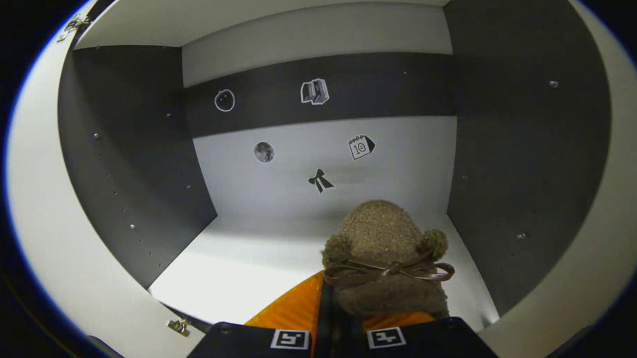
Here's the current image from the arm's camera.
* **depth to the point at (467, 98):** 24.9 cm
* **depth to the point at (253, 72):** 33.3 cm
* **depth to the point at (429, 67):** 28.3 cm
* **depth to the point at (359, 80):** 31.6 cm
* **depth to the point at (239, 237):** 39.9 cm
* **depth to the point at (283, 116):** 36.1 cm
